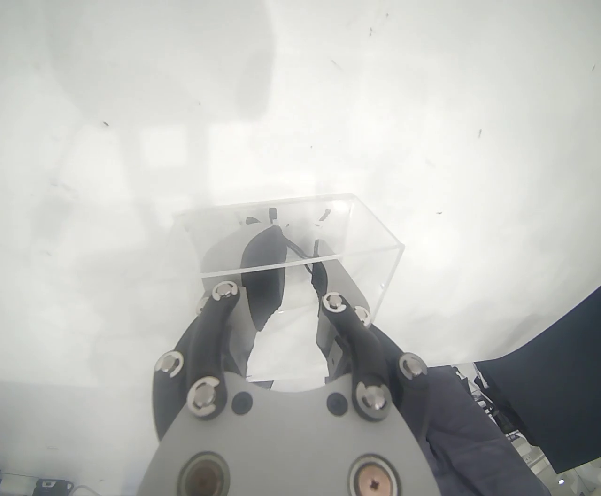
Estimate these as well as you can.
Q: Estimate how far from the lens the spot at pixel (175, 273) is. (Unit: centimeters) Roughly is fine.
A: 12 centimetres
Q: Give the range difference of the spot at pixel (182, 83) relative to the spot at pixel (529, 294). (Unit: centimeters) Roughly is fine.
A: -17 centimetres
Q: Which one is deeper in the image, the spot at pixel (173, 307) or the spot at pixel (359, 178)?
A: The spot at pixel (173, 307)
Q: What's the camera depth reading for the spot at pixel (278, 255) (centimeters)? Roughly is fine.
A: 12 centimetres
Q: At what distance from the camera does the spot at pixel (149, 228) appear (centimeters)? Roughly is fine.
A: 10 centimetres
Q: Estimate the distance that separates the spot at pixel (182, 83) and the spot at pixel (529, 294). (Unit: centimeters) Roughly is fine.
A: 37 centimetres
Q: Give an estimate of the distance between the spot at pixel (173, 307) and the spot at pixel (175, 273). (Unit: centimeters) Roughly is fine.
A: 3 centimetres
